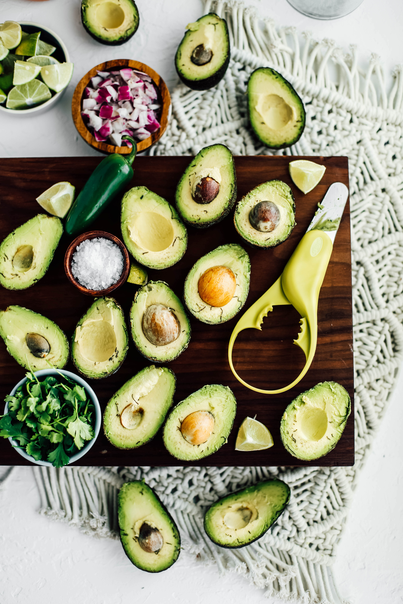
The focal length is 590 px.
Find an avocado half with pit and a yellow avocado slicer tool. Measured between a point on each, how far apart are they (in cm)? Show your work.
Avocado half with pit: pixel (147, 528), depth ≈ 61.2 cm
Yellow avocado slicer tool: pixel (301, 282), depth ≈ 59.0 cm
Difference across the image ≈ 29.9 cm
Depth difference = 61.2 − 59.0 = 2.2 cm
Total distance = √(difference across the image² + depth difference²) = √(29.9² + 2.2²) = 30.0 cm
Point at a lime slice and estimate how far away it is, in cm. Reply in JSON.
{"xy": [28, 95], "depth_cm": 64.4}
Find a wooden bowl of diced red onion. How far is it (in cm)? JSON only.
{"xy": [121, 106], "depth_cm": 63.5}
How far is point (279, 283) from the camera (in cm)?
60.5
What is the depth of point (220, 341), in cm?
60.6
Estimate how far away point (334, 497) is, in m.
0.671
